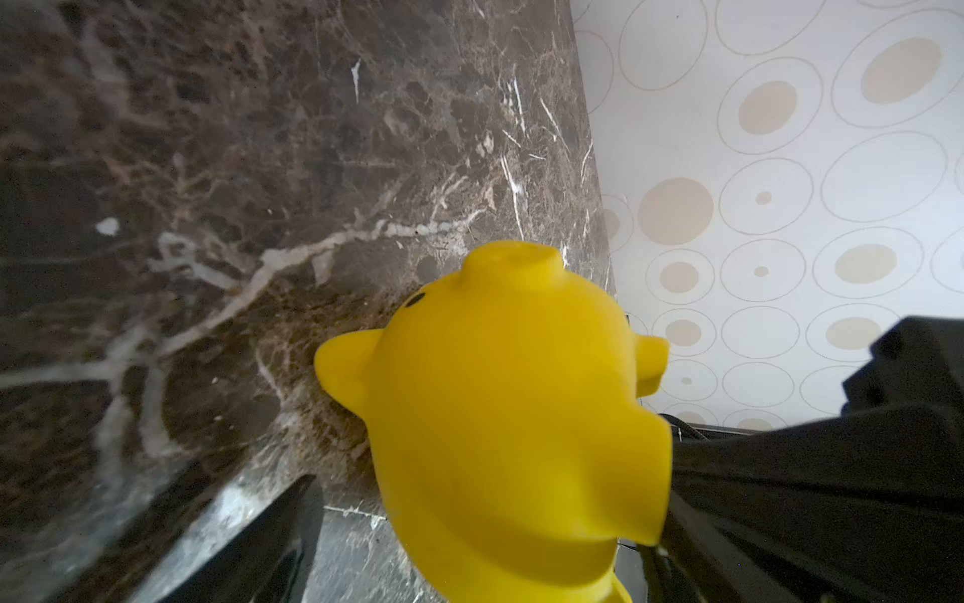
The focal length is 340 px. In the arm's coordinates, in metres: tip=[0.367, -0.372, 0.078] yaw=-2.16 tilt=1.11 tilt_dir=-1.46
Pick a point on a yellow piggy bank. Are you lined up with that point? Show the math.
Yellow piggy bank: at (497, 384)
Where the gripper would land if lowered vertically: (341, 457)
Gap right in the image ~ -0.012 m, after correcting for the viewing angle (in raw pixels, the point is right of the landing spot)
Gap up in the image ~ 0.029 m
Image right, in the arm's axes = (cos(yaw), sin(yaw)) = (cos(-2.16), sin(-2.16)) = (-0.556, -0.831)
Image up, in the arm's axes = (-sin(yaw), cos(yaw)) = (0.831, -0.556)
Move = gap right * image right + gap up * image up = -0.012 * (-0.556, -0.831) + 0.029 * (0.831, -0.556) = (0.031, -0.006) m
Goal = tip + move = (0.367, -0.372) + (0.031, -0.006) = (0.398, -0.378) m
Length of the move = sqrt(0.031**2 + (-0.006)**2) = 0.032 m
Lined up (within 0.02 m)? 0.032 >= 0.02, so no
